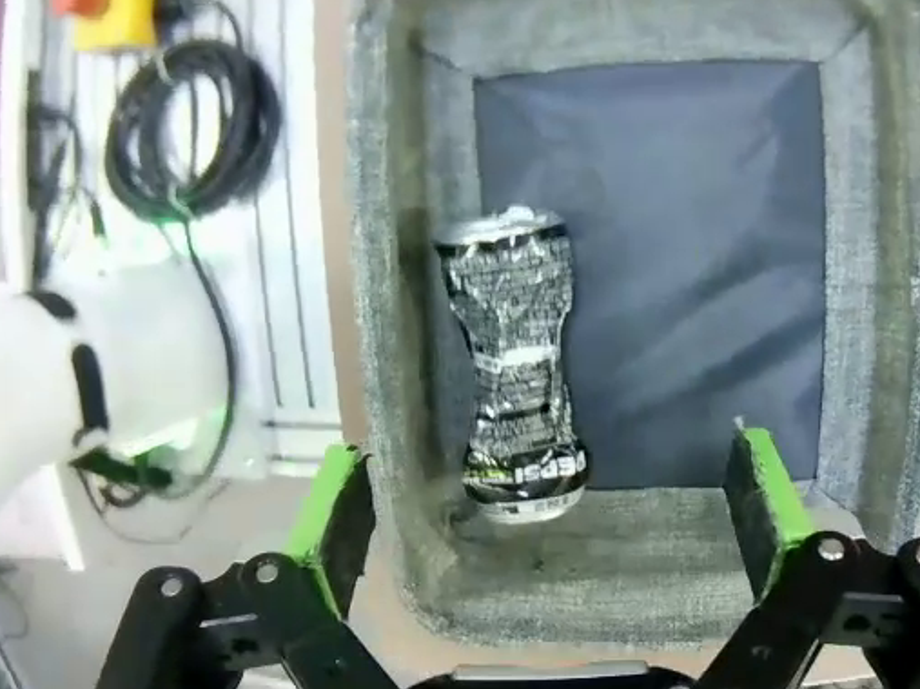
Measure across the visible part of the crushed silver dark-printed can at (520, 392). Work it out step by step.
Physical size: about 13.4 cm
Opposite edges: (499, 212), (535, 520)
Apparent size = sqrt((535 - 499)^2 + (520 - 212)^2) = 310 px
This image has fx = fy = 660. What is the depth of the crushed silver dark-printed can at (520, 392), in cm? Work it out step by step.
Depth = focal length * physical size / apparent size = 660 * 13.4 / 310 = 28.5 cm
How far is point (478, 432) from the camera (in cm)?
27.7
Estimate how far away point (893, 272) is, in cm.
25.5
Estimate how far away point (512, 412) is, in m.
0.274
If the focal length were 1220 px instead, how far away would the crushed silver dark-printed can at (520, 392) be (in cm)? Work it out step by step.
Depth = focal length * physical size / apparent size = 1220 * 13.4 / 310 = 52.7 cm
